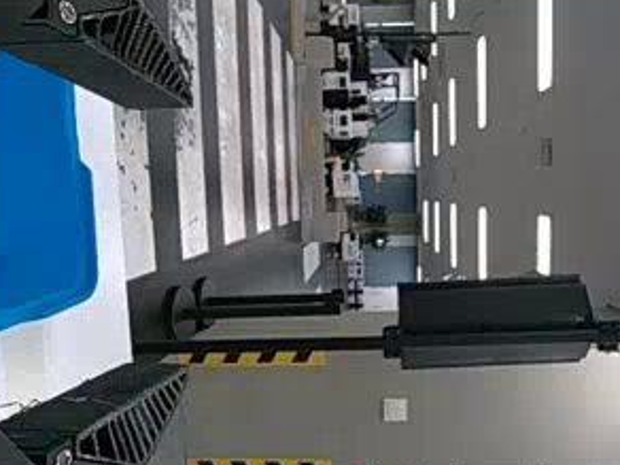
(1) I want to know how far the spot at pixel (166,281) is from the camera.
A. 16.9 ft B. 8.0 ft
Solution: B
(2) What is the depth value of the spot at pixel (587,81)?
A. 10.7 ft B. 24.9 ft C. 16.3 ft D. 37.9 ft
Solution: A
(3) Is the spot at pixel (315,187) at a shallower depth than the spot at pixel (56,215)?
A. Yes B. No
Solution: B
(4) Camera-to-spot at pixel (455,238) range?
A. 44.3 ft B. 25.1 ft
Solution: B
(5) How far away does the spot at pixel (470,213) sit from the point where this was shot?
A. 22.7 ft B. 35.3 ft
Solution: A
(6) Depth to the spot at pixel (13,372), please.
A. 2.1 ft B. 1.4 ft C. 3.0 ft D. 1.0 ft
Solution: B
